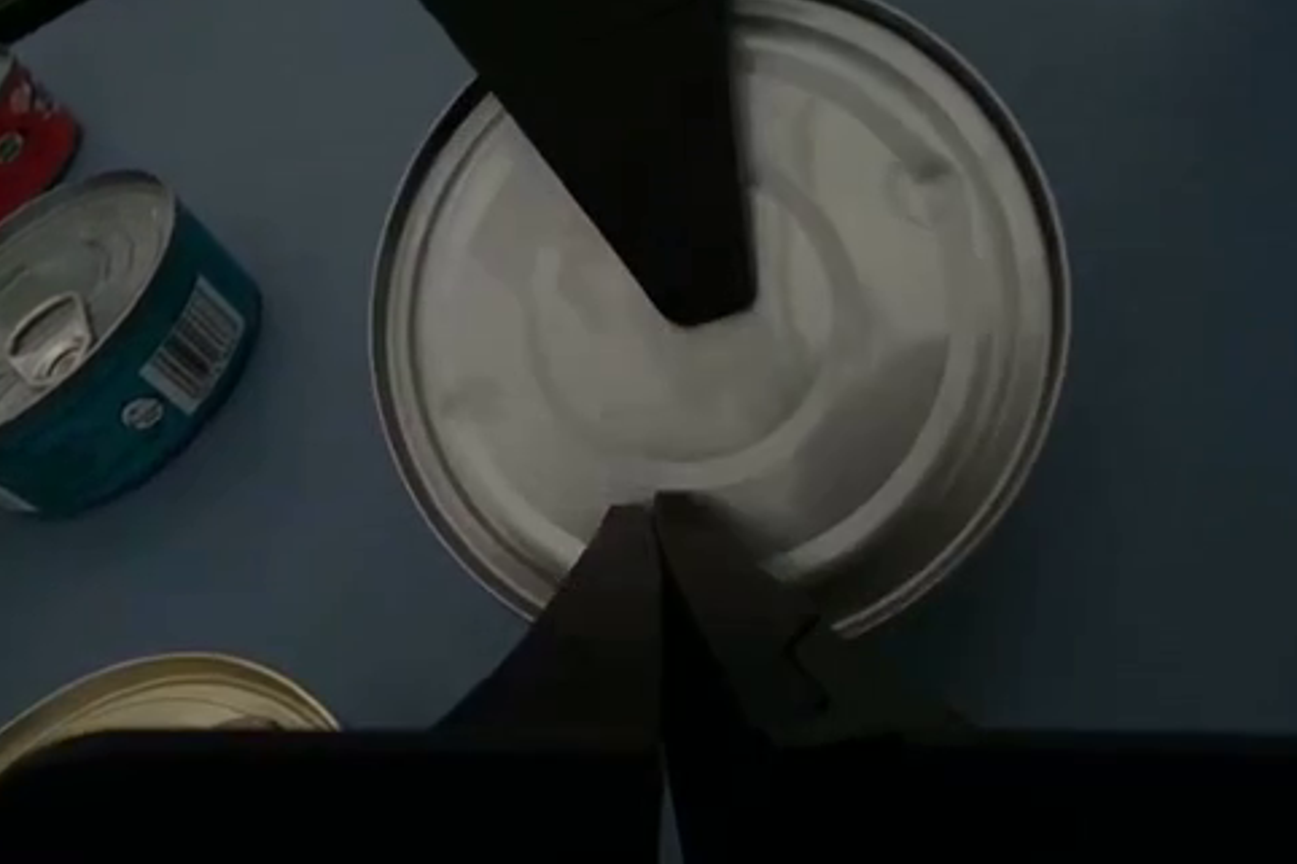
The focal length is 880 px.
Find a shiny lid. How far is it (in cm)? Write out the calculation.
Location: (878, 308)
Opposite edges: (375, 276), (1066, 316)
Size in pixels = √((1066 - 375)² + (316 - 276)²) = 692 px
True size ≈ 9.4 cm
Distance from the camera = focal length · true size / size in pixels = 880 · 9.4 / 692 = 12.0 cm
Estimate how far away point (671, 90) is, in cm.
10.6
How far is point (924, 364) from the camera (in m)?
0.106
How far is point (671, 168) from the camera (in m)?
0.112
